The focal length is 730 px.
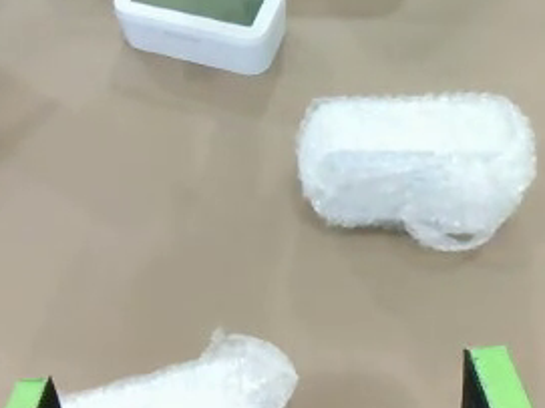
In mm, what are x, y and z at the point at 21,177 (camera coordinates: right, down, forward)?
(-200, -20, 560)

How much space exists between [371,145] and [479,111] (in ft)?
0.261

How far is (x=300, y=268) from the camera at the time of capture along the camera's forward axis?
0.514 metres

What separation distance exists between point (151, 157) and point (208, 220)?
72 mm

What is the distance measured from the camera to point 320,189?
0.475 m

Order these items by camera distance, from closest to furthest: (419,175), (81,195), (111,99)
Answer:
(419,175) → (81,195) → (111,99)

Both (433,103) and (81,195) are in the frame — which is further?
(81,195)

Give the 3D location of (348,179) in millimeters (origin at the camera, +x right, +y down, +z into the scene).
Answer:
(49, -15, 465)

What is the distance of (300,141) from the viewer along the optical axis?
479 mm

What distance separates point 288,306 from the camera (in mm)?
500

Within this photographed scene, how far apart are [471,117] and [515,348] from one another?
0.526ft

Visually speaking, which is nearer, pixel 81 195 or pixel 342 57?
pixel 81 195

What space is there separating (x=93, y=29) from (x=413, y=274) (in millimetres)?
352

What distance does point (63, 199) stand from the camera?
1.800ft

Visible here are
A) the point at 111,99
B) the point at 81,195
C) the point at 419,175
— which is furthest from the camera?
the point at 111,99

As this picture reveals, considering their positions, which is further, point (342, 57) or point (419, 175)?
point (342, 57)

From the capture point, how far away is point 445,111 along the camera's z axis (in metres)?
0.471

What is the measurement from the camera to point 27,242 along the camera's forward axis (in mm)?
534

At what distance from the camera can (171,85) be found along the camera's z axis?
1.948 ft

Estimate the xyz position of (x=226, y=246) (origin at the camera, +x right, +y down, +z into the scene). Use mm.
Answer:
(-33, 30, 524)

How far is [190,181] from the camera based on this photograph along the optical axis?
551mm

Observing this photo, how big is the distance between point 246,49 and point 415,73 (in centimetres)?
14.1

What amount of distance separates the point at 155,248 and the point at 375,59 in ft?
0.784
